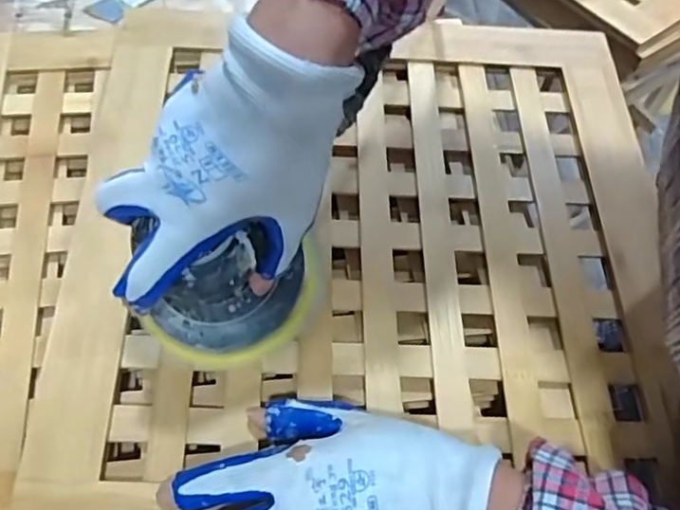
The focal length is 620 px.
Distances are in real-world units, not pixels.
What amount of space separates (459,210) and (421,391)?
144 millimetres

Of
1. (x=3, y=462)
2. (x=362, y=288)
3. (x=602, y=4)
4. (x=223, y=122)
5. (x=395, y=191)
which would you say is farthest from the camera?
(x=602, y=4)

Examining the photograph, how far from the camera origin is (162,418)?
1.169 feet

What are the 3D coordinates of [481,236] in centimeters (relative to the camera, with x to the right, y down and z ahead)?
(9.8, -1.2, 44.5)

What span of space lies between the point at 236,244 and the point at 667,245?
195mm

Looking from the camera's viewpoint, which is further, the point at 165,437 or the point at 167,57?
the point at 167,57

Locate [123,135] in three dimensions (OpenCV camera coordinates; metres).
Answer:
(-0.160, -0.088, 0.456)

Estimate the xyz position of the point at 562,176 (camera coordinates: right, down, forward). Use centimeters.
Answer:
(16.6, -5.8, 48.2)

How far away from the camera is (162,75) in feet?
1.638

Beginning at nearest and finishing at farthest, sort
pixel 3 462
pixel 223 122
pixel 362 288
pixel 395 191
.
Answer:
pixel 223 122
pixel 3 462
pixel 362 288
pixel 395 191

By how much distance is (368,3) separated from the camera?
274mm

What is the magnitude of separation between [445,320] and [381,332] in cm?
4.2

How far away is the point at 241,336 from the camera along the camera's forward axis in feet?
1.172

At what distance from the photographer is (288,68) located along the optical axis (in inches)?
10.53

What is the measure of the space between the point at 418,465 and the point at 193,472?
0.376 feet

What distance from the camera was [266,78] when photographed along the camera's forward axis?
0.272 m

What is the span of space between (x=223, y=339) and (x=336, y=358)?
0.074 meters

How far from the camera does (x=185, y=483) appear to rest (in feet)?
1.021

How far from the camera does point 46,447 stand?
13.27 inches

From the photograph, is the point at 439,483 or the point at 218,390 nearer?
the point at 439,483

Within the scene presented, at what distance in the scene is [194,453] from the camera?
35.4cm

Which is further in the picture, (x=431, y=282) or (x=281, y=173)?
(x=431, y=282)

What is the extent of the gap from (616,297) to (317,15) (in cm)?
28.2
